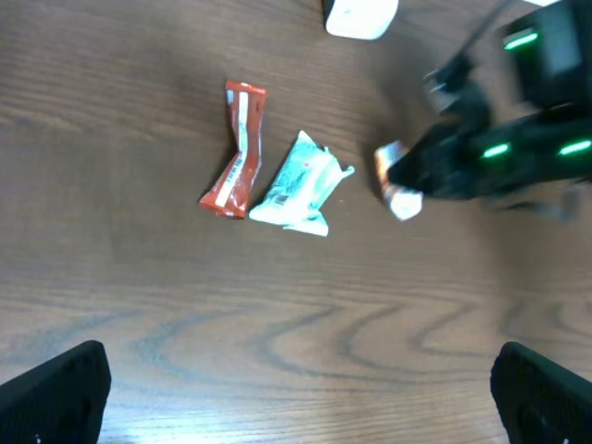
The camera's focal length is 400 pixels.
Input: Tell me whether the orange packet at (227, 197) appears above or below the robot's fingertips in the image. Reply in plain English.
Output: The orange packet at (227, 197) appears above the robot's fingertips in the image.
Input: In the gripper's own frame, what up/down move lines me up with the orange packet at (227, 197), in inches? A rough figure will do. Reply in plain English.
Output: In the gripper frame, the vertical correction needed to align with the orange packet at (227, 197) is 4 inches down.
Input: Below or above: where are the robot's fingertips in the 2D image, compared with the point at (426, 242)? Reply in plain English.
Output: In the 2D image, the robot's fingertips are below the point at (426, 242).
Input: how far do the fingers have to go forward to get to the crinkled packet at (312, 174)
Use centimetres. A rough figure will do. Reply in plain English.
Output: The gripper's remaining advance to be level with the crinkled packet at (312, 174) is 36 centimetres.
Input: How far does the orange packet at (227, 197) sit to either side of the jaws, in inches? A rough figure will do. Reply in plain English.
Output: For the fingers to line up with the orange packet at (227, 197), the hand should shift 3 inches to the left.
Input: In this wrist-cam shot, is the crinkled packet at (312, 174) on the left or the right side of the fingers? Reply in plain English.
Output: Measured against the claw, the crinkled packet at (312, 174) lies right.
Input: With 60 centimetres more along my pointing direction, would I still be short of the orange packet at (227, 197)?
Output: No.
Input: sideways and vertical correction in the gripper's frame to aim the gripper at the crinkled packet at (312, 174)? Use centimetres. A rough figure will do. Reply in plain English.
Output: To line the gripper up with the crinkled packet at (312, 174) in its own frame, it should move 1 centimetre to the right and 8 centimetres down.
